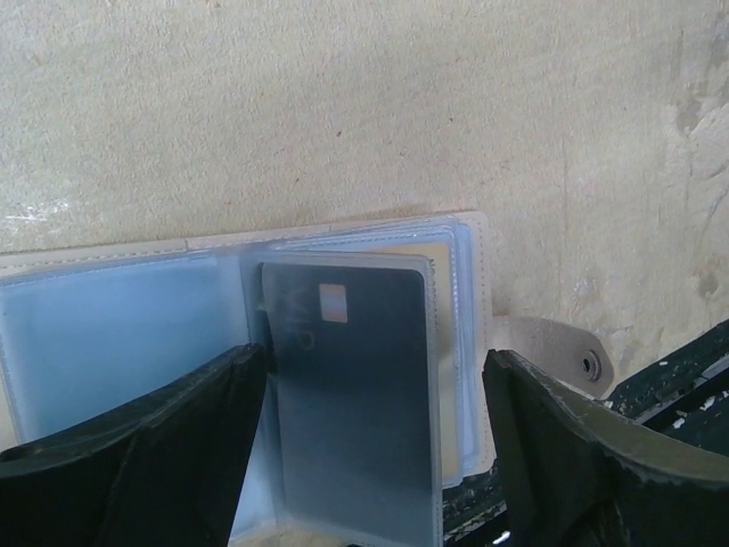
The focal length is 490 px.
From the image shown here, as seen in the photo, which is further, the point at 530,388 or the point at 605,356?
the point at 605,356

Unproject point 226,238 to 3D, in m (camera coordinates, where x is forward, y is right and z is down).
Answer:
(0.151, -0.042, -0.010)

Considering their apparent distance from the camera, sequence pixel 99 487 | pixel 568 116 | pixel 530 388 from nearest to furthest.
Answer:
pixel 99 487 → pixel 530 388 → pixel 568 116

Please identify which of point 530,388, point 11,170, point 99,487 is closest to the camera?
point 99,487

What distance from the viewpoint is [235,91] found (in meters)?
0.14

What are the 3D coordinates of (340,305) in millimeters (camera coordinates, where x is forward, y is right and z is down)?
(138, -7, 9)

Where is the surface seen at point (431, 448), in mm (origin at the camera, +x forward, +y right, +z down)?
(130, 18, 47)

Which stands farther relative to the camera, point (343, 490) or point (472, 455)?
point (472, 455)

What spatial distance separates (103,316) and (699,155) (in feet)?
0.79

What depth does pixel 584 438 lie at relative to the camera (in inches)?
3.01

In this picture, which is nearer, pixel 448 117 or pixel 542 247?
pixel 448 117

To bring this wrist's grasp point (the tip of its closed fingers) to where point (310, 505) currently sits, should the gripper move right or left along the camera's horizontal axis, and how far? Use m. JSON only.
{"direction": "left", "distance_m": 0.020}

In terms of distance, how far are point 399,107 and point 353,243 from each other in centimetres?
4.7

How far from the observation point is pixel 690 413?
0.754ft

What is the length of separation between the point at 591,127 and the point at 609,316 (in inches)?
3.17

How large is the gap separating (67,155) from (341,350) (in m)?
0.09

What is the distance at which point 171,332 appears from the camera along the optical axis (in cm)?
14.9

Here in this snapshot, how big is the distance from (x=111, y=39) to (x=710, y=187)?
0.24m

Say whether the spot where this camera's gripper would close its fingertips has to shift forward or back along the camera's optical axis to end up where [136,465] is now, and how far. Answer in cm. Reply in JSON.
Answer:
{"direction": "back", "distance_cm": 7.1}

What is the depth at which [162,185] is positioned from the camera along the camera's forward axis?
0.14 metres

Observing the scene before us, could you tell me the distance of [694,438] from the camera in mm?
232

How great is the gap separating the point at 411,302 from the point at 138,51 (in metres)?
0.10

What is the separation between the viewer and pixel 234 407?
0.12m

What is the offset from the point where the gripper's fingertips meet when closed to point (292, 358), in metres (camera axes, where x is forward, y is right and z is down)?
(0.001, -0.025, 0.000)

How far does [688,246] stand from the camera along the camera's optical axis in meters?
0.21

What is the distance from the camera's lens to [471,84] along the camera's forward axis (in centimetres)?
16.7

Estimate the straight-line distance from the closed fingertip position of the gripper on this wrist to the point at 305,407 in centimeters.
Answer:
2.6
